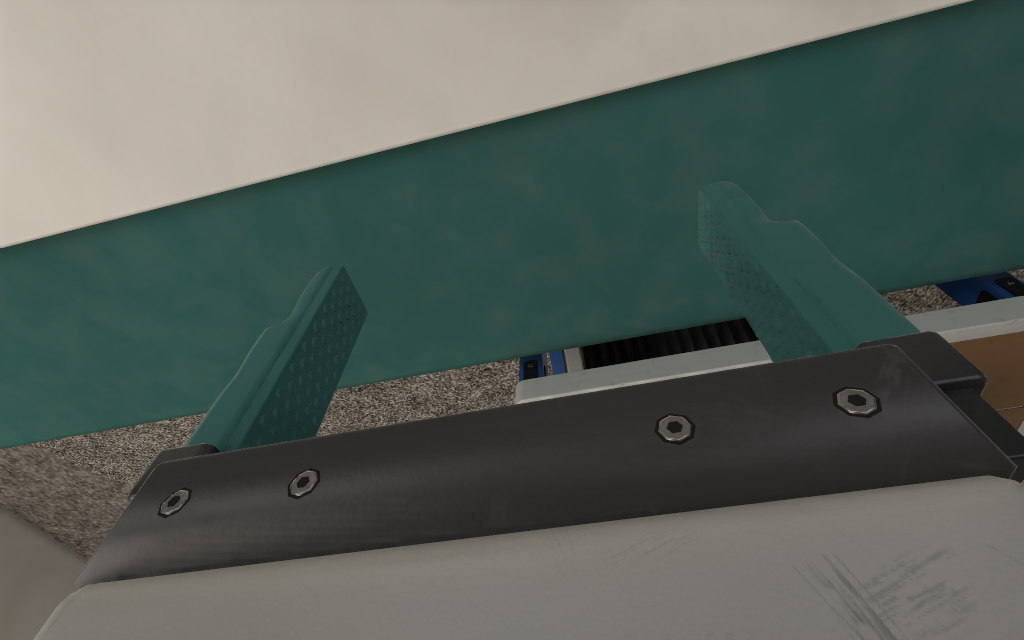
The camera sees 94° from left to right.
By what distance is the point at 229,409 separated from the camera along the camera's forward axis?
105 millimetres

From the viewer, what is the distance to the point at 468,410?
67.30 inches

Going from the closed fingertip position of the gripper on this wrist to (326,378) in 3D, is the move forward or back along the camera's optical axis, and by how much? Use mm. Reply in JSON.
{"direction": "back", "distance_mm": 20}

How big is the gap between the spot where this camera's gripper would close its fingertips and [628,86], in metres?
0.250

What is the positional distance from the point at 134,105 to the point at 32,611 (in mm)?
3004

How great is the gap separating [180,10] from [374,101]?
13.1 centimetres

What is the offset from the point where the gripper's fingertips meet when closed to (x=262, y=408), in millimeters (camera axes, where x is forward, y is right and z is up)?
(-47, -57, -40)

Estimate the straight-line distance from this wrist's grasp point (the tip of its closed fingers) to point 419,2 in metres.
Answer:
0.251

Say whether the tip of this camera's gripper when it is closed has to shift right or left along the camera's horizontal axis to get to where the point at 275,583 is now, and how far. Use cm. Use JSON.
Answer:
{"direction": "left", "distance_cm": 2.9}

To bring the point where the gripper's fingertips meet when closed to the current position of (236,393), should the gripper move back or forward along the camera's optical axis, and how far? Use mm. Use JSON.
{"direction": "back", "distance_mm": 42}

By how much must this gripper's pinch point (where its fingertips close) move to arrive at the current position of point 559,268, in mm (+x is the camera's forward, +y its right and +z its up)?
(291, 42, 27)

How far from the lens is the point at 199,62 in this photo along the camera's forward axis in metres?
0.331

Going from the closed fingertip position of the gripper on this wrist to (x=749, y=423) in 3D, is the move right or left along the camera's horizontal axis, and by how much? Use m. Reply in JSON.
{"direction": "right", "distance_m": 0.026}

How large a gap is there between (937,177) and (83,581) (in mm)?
540

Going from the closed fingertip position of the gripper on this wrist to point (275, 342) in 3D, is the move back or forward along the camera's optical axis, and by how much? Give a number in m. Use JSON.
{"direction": "back", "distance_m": 0.029}

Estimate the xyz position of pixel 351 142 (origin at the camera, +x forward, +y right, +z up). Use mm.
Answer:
(363, -123, 136)

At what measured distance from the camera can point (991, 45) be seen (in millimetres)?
331

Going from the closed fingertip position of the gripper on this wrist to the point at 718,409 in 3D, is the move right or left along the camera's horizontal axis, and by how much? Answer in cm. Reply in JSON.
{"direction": "right", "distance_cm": 2.4}

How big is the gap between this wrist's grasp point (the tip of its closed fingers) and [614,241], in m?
0.293

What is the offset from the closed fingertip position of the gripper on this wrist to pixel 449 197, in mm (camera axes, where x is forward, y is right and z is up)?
(250, -55, 83)
